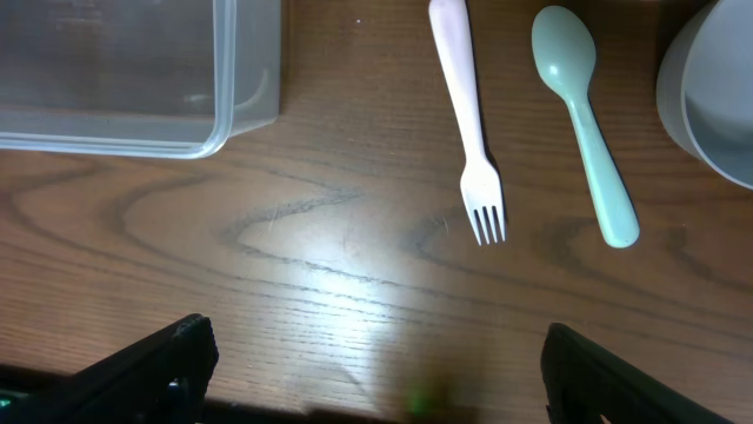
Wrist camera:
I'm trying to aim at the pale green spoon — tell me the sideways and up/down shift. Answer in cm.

right 11.0, up 6.9

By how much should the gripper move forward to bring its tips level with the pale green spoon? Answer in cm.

17.1

